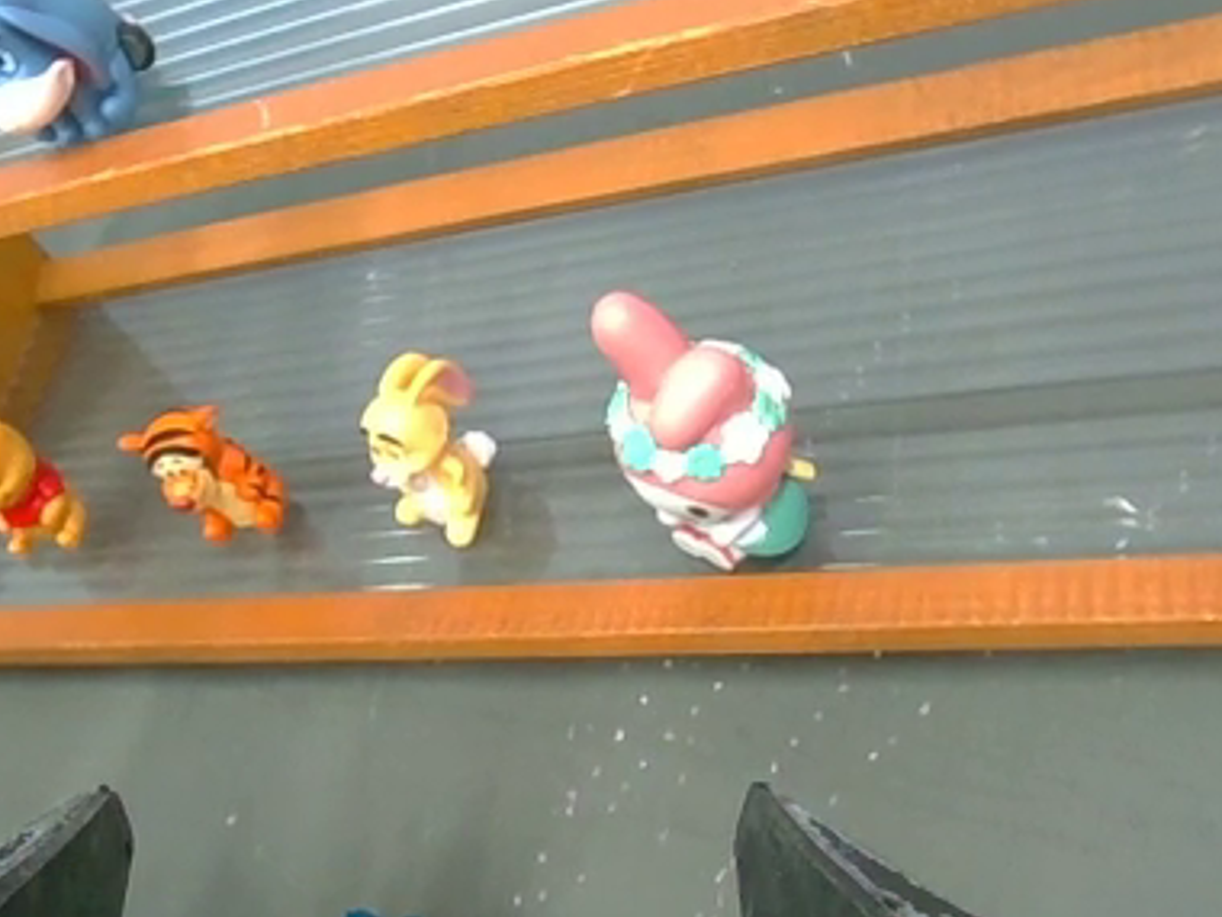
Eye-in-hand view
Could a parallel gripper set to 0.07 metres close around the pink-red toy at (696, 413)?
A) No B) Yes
B) Yes
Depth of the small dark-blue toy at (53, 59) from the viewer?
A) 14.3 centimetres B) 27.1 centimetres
B) 27.1 centimetres
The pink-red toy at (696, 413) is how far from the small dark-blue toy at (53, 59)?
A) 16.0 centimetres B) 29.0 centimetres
A) 16.0 centimetres
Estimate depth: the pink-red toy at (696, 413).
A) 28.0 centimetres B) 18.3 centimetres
A) 28.0 centimetres
